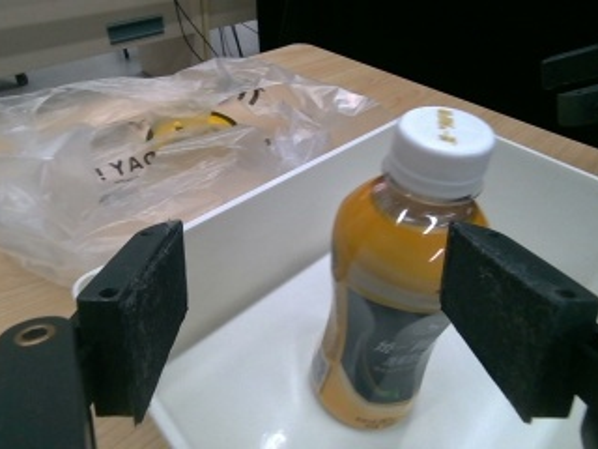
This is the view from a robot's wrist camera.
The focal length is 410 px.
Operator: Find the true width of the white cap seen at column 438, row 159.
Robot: Approx. 3 cm.
